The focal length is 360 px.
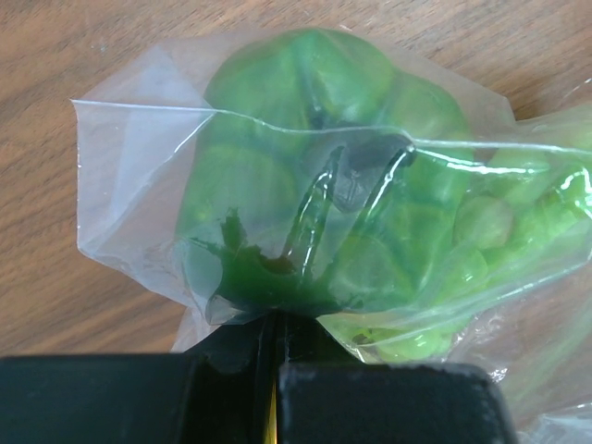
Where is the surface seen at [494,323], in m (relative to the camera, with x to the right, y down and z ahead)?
(0.105, 0.053, 0.194)

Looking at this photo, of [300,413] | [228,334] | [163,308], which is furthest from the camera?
[163,308]

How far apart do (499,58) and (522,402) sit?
0.656 ft

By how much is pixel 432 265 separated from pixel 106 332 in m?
0.174

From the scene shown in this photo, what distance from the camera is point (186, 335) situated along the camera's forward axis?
0.644 feet

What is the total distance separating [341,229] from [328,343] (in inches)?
2.75

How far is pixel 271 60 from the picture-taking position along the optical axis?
0.457 feet

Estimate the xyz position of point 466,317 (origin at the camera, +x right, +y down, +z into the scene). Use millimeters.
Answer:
(84, 47, 183)

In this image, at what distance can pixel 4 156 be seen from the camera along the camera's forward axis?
156 mm

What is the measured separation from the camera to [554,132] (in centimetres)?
15.0

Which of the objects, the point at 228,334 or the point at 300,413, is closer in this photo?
the point at 300,413

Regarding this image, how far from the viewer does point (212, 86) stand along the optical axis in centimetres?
14.5

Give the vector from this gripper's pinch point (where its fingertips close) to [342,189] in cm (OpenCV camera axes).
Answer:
(2.5, -3.9, 0.0)

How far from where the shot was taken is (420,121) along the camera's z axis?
15.0 cm

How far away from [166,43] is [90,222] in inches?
3.52

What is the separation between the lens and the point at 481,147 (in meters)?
0.155

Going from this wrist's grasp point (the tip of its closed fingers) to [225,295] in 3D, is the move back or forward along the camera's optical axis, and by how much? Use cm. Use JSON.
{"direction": "back", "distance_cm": 2.0}

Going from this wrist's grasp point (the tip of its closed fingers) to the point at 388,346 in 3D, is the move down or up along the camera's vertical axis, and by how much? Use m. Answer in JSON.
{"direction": "down", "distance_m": 0.032}

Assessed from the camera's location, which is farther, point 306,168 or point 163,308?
point 163,308

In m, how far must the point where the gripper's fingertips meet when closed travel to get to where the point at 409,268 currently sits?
0.055

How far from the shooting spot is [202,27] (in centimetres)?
13.5

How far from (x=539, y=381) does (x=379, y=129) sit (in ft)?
0.602

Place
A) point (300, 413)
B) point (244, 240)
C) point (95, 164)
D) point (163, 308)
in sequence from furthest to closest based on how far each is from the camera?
point (163, 308) → point (95, 164) → point (244, 240) → point (300, 413)

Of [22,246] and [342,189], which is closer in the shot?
[342,189]

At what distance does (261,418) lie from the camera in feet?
0.203

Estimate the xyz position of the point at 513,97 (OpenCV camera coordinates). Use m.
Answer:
(0.085, -0.051, 0.143)

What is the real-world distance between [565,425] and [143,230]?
0.897ft
